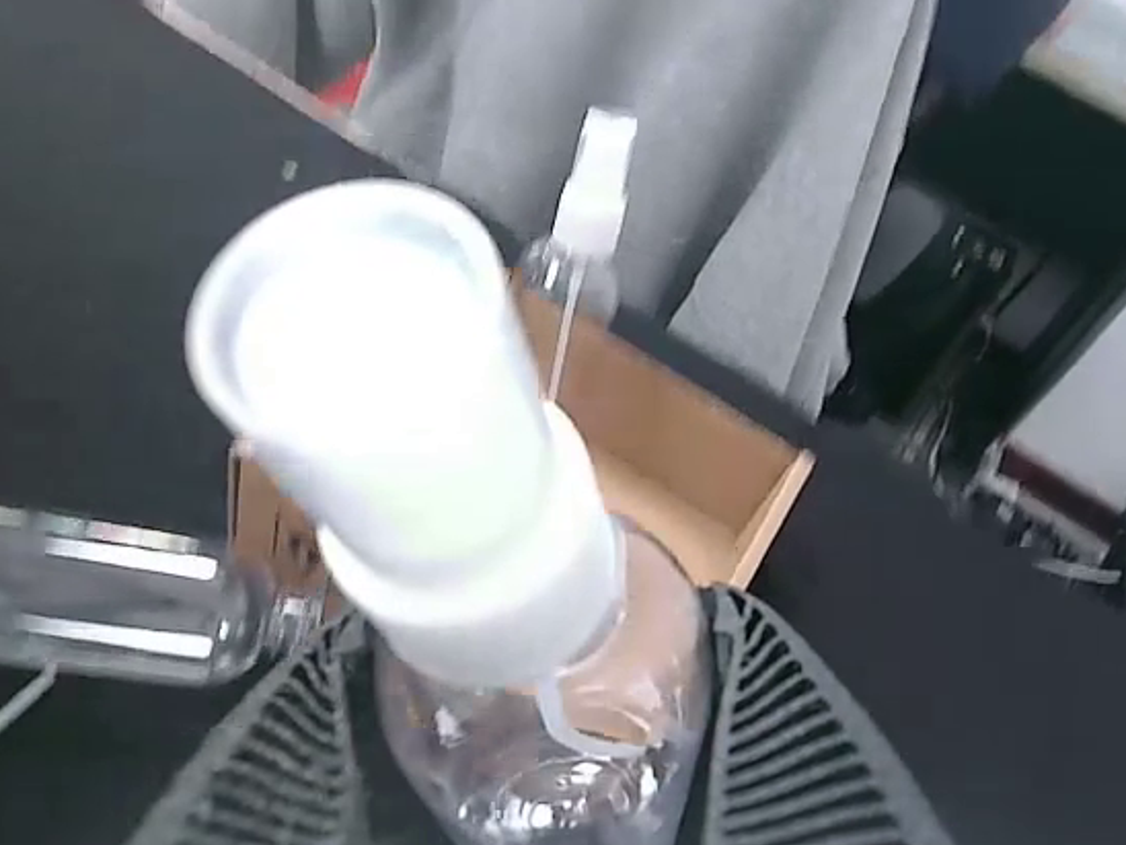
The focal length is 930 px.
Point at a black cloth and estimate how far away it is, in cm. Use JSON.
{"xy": [1085, 763], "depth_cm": 36.7}
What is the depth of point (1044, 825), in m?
0.341
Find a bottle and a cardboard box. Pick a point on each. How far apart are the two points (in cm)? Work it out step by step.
Bottle: at (77, 597), depth: about 27.2 cm
Cardboard box: at (701, 475), depth: about 39.9 cm
Gap across the image: about 19.9 cm
Depth gap = 39.9 - 27.2 = 12.7 cm
Total distance = sqrt(gap across the image^2 + depth gap^2) = sqrt(19.9^2 + 12.7^2) = 23.6 cm
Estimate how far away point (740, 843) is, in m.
0.085
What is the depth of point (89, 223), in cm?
41.1
